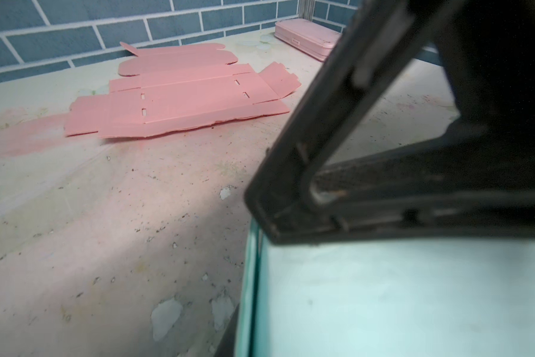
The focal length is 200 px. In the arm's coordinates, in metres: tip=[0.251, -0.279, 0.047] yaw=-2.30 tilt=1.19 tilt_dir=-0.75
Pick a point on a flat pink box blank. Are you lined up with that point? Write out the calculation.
Flat pink box blank: at (177, 95)
Spot straight below the gripper: (259, 330)
Gap right in the image ≈ -0.124 m
Gap up in the image ≈ 0.282 m
Image right, in the arm's axes = (cos(yaw), sin(yaw)) = (cos(-2.30), sin(-2.30)) = (-0.666, -0.746)
Image up, in the arm's axes = (-sin(yaw), cos(yaw)) = (0.746, -0.666)
Move = gap right × image right + gap up × image up = -0.124 × (-0.666, -0.746) + 0.282 × (0.746, -0.666) = (0.293, -0.095) m
New position = tip + move = (0.251, -0.279) + (0.293, -0.095) = (0.544, -0.374) m
Length of the move = √(0.293² + (-0.095)²) = 0.308 m
Lined up (within 0.02 m)? 0.308 ≥ 0.02, so no
